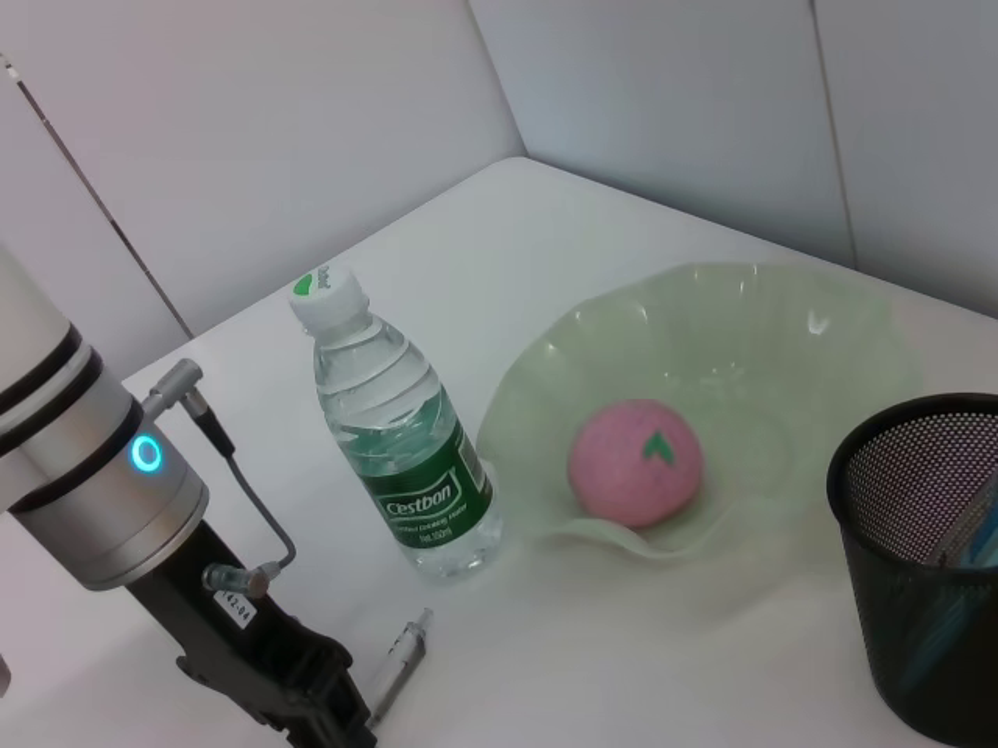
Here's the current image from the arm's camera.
depth of the plate
A rough figure will do. Tell me briefly. It's roughly 54 cm from the lens.
Set the gripper width for the bottle: how wide is it? A rough figure will do. Tell me briefly. I'd put it at 6 cm.
